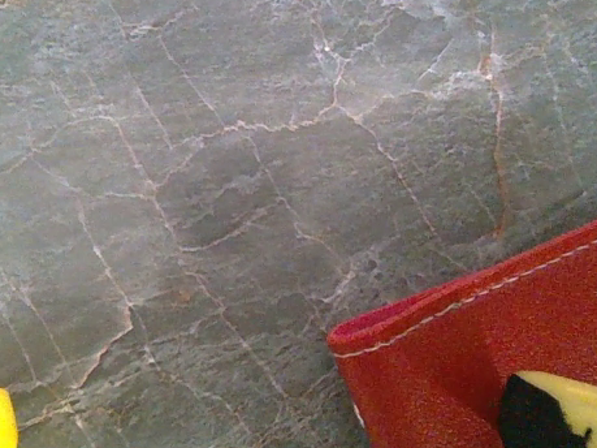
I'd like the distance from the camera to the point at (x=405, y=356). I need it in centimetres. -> 9.3
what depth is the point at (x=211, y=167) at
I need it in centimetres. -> 9.9
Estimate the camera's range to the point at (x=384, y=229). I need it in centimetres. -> 10.6
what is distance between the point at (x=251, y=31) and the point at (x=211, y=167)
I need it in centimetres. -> 2.8
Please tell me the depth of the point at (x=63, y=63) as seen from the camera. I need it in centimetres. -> 9.4
